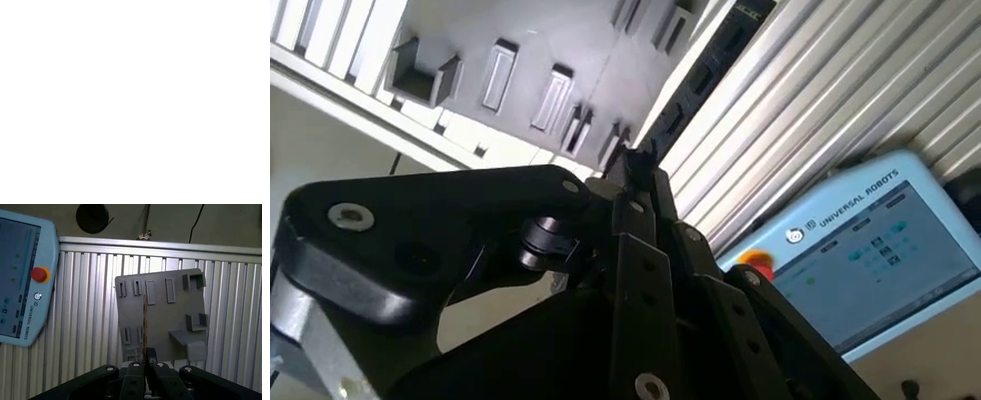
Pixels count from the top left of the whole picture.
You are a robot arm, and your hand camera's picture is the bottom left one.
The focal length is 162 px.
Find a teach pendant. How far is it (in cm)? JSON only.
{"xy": [20, 277], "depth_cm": 36.3}
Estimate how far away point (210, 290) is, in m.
0.390
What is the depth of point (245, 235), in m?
1.169
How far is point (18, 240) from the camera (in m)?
0.359
